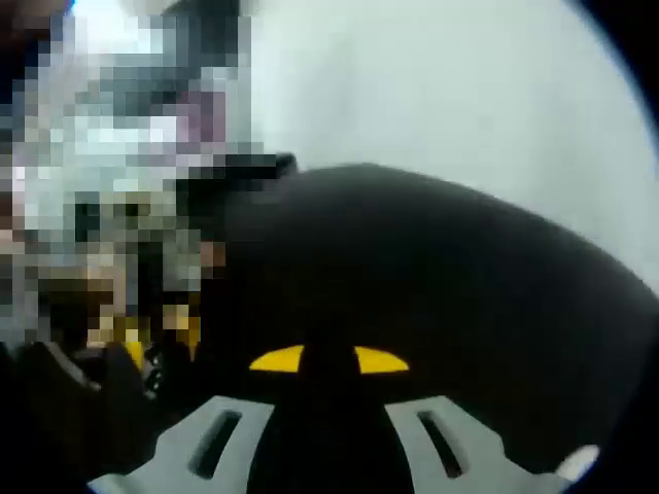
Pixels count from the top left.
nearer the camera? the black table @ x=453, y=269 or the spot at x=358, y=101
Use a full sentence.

Of the black table @ x=453, y=269 and the spot at x=358, y=101, the one in front from the camera's view is the black table @ x=453, y=269.

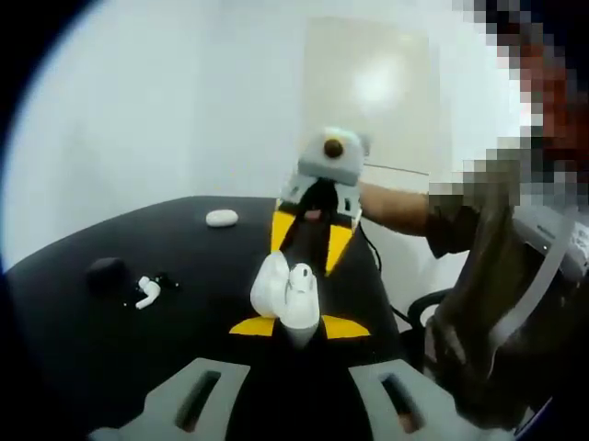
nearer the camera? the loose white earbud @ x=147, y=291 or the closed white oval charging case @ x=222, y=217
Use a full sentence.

Of the loose white earbud @ x=147, y=291 and the closed white oval charging case @ x=222, y=217, the one in front from the camera's view is the loose white earbud.

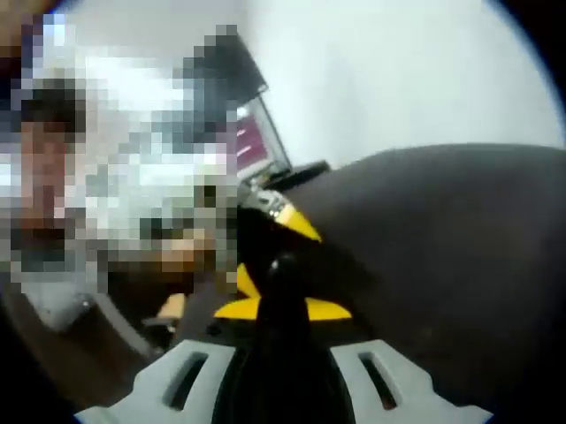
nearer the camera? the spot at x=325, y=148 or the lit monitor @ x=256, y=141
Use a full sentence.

Of the spot at x=325, y=148 and the lit monitor @ x=256, y=141, the one in front from the camera's view is the lit monitor @ x=256, y=141.

